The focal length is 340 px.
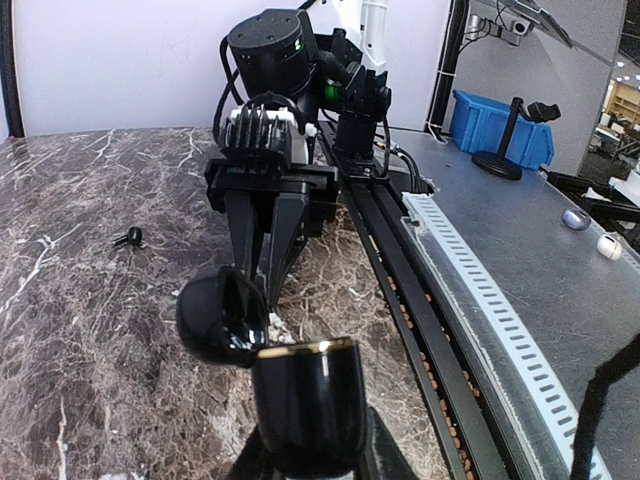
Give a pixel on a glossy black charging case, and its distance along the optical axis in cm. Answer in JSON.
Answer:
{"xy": [305, 395], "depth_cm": 5.5}

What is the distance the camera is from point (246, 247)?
8.88 inches

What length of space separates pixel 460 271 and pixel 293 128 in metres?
0.237

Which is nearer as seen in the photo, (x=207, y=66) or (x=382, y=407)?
(x=382, y=407)

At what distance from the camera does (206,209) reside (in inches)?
14.65

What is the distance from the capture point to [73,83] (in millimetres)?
580

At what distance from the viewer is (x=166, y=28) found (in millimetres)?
559

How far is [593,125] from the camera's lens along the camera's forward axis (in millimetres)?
992

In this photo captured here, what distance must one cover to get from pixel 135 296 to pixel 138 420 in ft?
0.365

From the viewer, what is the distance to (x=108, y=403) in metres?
0.173

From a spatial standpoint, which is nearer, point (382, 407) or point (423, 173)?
point (382, 407)

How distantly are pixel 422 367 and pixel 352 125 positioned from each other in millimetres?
379

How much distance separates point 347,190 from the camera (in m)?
0.452

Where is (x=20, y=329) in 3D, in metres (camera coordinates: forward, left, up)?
(0.198, 0.232, -0.070)

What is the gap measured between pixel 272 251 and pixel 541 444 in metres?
0.233

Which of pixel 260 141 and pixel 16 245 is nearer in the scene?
pixel 260 141

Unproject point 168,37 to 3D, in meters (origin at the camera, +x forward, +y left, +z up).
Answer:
(0.570, 0.291, 0.413)

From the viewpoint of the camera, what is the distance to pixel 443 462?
169 mm

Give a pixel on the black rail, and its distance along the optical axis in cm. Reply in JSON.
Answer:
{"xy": [400, 271], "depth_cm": 32.1}
